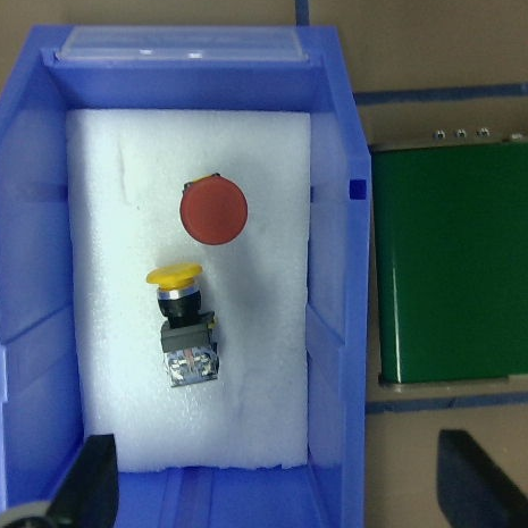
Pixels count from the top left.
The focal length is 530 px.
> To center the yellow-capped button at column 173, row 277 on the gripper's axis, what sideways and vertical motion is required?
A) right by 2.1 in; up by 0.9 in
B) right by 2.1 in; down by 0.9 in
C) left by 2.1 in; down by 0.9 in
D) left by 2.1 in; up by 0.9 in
D
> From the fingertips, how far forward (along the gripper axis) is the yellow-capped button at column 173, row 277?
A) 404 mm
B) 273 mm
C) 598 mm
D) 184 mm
D
